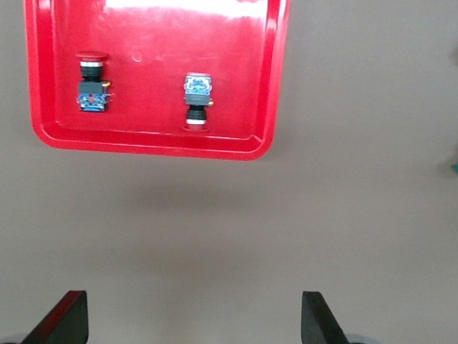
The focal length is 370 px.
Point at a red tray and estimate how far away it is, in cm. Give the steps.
Position in the image: (171, 12)
Endpoints: (28, 38), (282, 63)
Size in the image = √((282 - 28)² + (63 - 38)²) = 255 px
Actual size ≈ 33.2 cm
Depth = focal length · actual size / size in the image = 370 · 33.2 / 255 = 48.2 cm
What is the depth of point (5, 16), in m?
0.476
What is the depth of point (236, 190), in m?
0.566
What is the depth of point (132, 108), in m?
0.521
